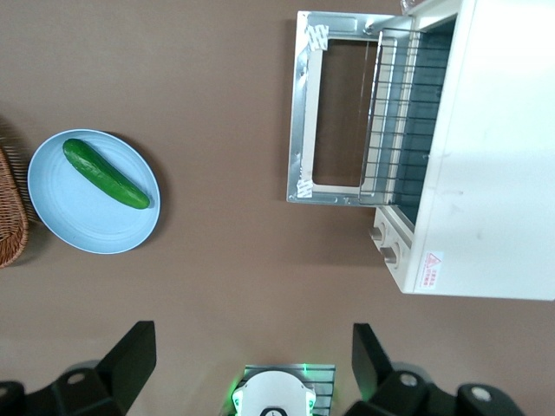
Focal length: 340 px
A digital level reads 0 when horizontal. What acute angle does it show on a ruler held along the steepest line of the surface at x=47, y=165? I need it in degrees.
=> 27°
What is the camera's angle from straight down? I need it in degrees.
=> 20°
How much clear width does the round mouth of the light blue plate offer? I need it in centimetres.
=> 20.3 centimeters
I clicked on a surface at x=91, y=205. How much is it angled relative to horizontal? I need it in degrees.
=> 1°
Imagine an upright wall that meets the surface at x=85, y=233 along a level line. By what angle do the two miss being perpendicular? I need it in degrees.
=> 21°
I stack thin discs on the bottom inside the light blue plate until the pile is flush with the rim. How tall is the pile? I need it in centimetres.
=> 1.9 centimeters
